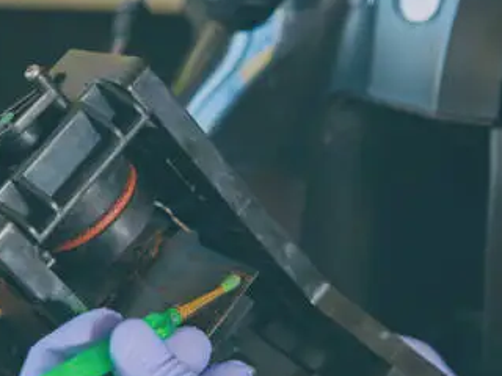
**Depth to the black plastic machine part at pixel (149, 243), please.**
57.7 centimeters.

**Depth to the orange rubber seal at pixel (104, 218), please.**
54.9 centimeters.

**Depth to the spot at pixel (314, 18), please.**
73.8 centimeters.

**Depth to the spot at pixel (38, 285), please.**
53.9 centimeters.

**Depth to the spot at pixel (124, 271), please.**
57.7 centimeters.

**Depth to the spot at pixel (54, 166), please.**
53.1 centimeters.

